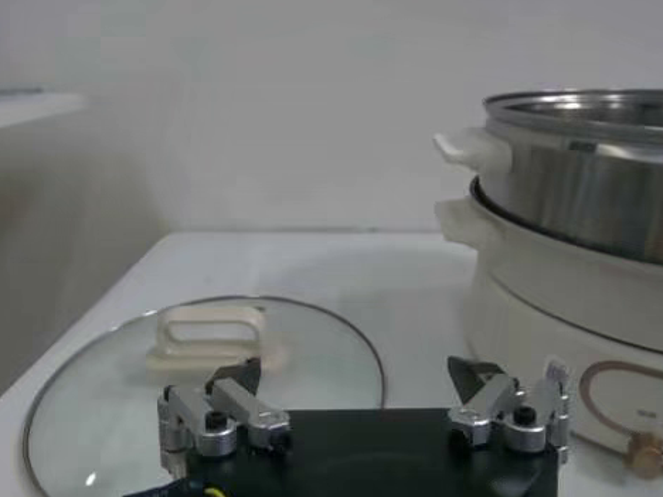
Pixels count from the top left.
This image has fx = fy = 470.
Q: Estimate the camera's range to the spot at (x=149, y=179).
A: Around 70.2 cm.
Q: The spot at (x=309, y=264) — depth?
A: Around 61.7 cm.
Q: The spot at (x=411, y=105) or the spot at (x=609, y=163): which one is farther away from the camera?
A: The spot at (x=411, y=105).
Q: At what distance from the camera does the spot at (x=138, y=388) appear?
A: Around 38.6 cm.
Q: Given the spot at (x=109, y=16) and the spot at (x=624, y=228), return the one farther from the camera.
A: The spot at (x=109, y=16).
